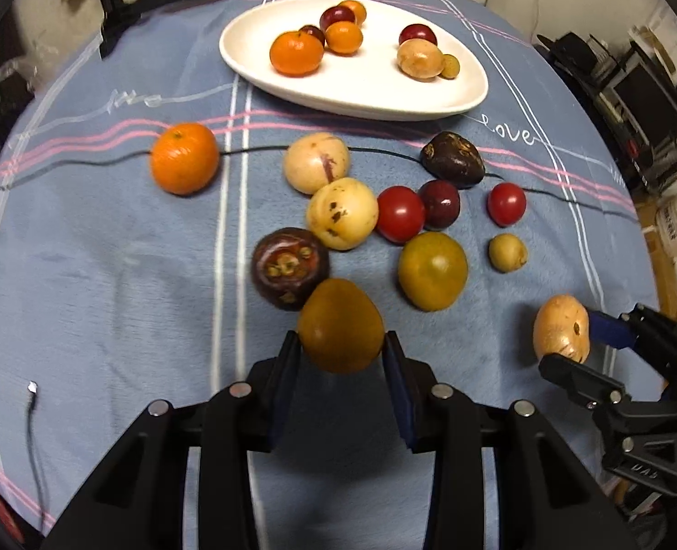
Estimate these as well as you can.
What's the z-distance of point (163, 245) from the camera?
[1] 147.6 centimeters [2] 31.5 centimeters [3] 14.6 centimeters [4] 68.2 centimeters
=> 3
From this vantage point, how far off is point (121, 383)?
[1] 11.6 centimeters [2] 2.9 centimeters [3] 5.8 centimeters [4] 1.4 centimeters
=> 1
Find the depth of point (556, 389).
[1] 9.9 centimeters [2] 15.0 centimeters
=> 2
